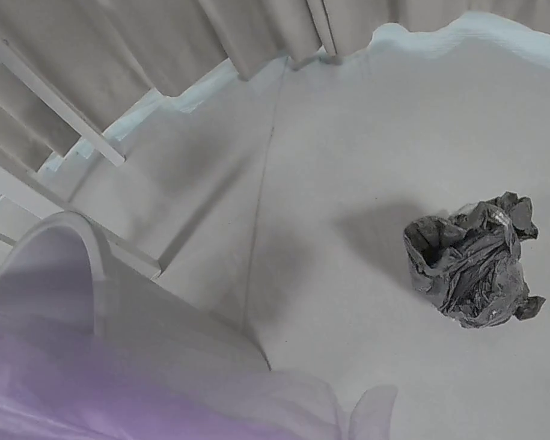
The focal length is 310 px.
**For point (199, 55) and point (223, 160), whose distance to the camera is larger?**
point (199, 55)

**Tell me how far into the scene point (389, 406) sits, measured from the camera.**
25 cm

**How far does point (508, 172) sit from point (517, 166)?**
2 cm

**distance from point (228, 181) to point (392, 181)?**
26 cm

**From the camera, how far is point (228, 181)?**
53 cm

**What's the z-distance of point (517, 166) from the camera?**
34 cm

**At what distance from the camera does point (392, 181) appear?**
40 cm

